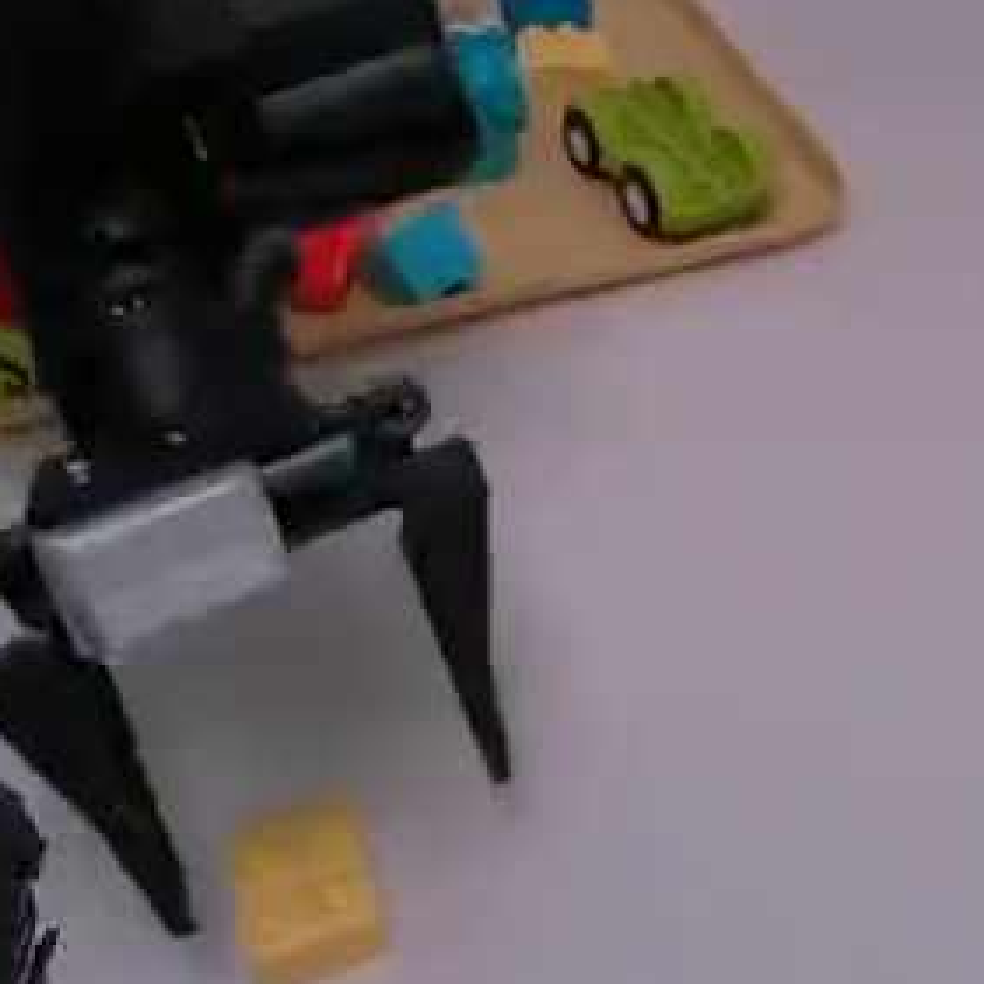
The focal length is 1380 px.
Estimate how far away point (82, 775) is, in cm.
30.3
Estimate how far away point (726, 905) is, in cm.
35.0
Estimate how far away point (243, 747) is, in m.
0.381
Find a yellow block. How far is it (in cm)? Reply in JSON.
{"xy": [306, 891], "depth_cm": 33.6}
